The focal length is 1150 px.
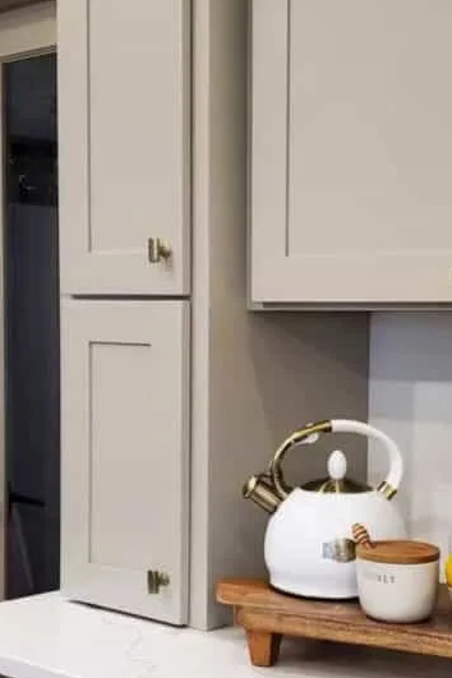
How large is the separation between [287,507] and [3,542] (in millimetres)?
1271

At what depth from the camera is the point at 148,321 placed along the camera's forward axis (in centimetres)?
179

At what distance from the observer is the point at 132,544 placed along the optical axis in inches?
71.8

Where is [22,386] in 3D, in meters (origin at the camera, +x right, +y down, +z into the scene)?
(-0.47, 0.11, 2.66)

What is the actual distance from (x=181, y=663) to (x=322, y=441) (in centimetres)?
48

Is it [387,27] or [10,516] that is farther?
[10,516]

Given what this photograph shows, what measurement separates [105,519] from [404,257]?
0.68 metres

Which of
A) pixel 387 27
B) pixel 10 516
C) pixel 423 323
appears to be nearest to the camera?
pixel 387 27

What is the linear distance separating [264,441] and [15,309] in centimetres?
104

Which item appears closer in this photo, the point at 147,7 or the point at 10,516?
the point at 147,7

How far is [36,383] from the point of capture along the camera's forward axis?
2.62 meters

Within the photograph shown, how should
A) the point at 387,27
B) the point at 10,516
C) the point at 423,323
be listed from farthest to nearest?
1. the point at 10,516
2. the point at 423,323
3. the point at 387,27

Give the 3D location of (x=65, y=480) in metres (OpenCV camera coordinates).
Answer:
(-0.27, 0.24, 1.93)

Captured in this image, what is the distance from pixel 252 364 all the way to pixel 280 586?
0.37m

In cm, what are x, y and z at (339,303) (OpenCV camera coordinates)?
(16, -5, 162)

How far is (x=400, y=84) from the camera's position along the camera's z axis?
1549 mm

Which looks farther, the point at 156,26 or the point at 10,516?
the point at 10,516

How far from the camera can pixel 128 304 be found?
1.82 m

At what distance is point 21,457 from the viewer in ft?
8.75

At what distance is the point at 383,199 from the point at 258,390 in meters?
0.39

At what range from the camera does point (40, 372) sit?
2602mm

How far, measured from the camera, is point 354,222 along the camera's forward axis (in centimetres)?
160

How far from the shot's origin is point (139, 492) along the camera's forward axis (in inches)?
71.4
